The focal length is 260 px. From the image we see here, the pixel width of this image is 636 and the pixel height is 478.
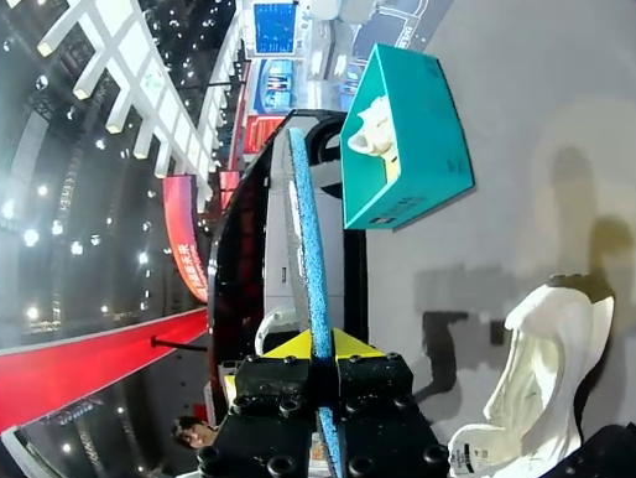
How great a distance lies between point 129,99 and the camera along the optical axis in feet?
13.850

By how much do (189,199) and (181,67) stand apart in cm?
404.4

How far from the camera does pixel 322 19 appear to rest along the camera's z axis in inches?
168.22

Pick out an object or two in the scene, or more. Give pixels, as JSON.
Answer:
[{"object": "insole", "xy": [308, 235]}]

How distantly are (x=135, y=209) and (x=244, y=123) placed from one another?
3885 mm

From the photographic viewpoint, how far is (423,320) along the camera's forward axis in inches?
20.80

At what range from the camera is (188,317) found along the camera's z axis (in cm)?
648.4

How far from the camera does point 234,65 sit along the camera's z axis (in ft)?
21.774

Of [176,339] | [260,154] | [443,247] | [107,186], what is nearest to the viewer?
[443,247]

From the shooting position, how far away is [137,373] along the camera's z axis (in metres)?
4.579

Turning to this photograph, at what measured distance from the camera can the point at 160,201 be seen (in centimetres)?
582.3

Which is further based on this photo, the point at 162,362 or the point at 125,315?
the point at 162,362

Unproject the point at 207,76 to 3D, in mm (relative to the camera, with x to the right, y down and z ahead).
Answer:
(-3327, -4824, 6222)

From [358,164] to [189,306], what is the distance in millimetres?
7408

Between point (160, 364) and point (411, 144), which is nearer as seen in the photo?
point (411, 144)

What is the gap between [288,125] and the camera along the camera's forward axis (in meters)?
2.849

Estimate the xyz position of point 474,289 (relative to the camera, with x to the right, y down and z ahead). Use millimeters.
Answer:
(253, 82, 367)

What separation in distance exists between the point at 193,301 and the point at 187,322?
0.661m
